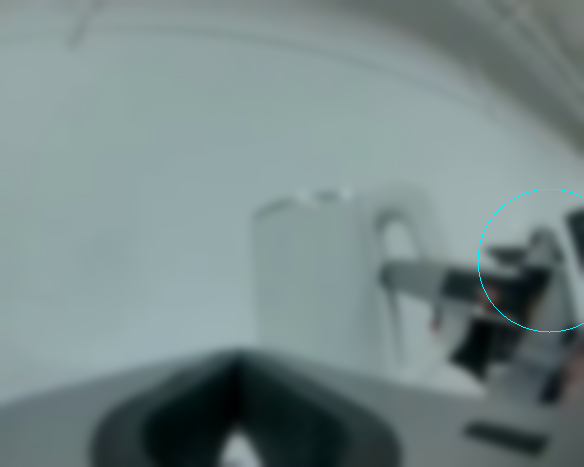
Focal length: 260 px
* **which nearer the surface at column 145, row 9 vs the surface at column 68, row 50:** surface at column 68, row 50
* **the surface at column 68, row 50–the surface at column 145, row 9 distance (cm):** 34
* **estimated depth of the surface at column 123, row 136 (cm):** 66
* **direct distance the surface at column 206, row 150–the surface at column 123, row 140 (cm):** 27
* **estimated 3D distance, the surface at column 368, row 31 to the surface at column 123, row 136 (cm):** 114
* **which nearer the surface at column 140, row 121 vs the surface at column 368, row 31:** surface at column 140, row 121
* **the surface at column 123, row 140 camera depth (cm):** 66
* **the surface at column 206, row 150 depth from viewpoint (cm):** 75
